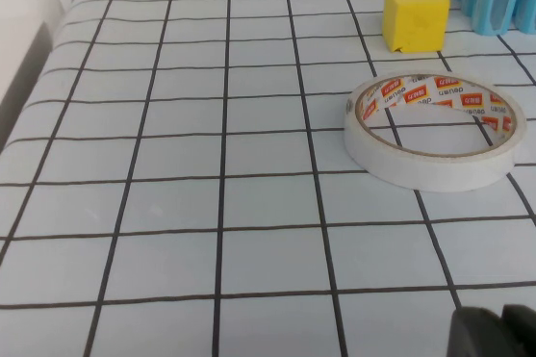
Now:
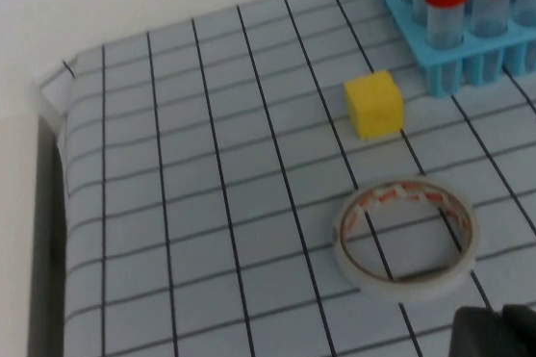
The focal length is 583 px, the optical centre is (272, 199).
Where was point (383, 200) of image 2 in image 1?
[409, 100]
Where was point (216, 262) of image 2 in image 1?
[200, 125]
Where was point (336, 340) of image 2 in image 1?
[327, 212]
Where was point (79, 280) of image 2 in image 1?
[33, 114]
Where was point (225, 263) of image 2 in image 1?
[210, 127]
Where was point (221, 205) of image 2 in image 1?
[220, 81]
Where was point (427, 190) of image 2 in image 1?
[466, 89]
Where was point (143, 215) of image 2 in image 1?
[127, 75]
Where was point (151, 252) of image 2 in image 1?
[125, 105]
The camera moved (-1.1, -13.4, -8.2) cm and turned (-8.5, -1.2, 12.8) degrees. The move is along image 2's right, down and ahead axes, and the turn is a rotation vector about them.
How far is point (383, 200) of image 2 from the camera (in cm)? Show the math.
Same point in image 1: (409, 100)
Lens distortion: small
Corrected for the turn = (409, 100) rotated by (8.5, 1.2, -12.8) degrees = (391, -23)
Shift in y = -23 − 200 = -223 px
Pixels from centre = -23 − 199 = -222 px
Depth = (focal length × move down − pixels from centre × move ahead) / shift = (583 × (-13.4) − (-222) × (-8.2)) / (-223) = (-7812.2 − 1820.4) / (-223) = -9632.6 / (-223) = 43.2 cm
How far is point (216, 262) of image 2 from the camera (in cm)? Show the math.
Same point in image 1: (200, 125)
Lens distortion: small
Corrected for the turn = (200, 125) rotated by (8.5, 1.2, -12.8) degrees = (186, 53)
Shift in y = 53 − 262 = -209 px
Pixels from centre = 53 − 199 = -146 px
Depth = (focal length × move down − pixels from centre × move ahead) / shift = (583 × (-13.4) − (-146) × (-8.2)) / (-209) = (-7812.2 − 1197.2) / (-209) = -9009.4 / (-209) = 43.1 cm
